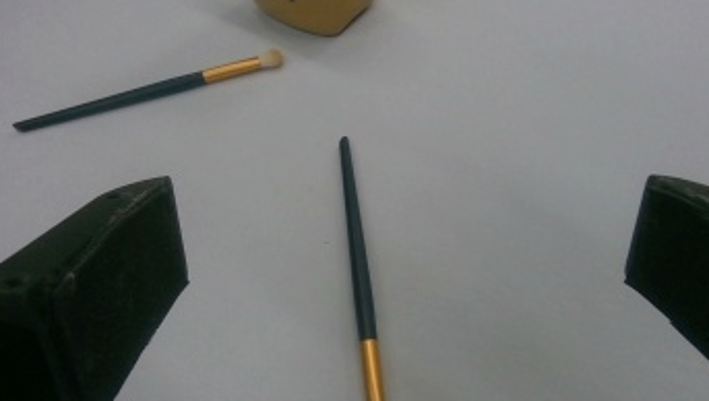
Could you check which is nearer to the camera, the surface at <151, 36> or the surface at <346, 164>?
=> surface at <346, 164>
The surface at <147, 23> and the surface at <197, 294>: which is further from the camera?
=> surface at <147, 23>
Estimate how far from the lens the surface at <199, 393> is. Answer in centimeters. Number only.
=> 17.7
Let me know the depth of the surface at <511, 203>. Answer in centimeters. Number only.
=> 21.2
What's the straight distance from the surface at <199, 393> over to the surface at <151, 36>? Answer in centimeters. Number only.
=> 23.8
the depth at the surface at <685, 358>? Answer in centimeters. Number only.
=> 16.6
Find the real distance, not the image one, between the surface at <511, 203> and the surface at <147, 23>. Answer in centimeters. Number only.
=> 27.0
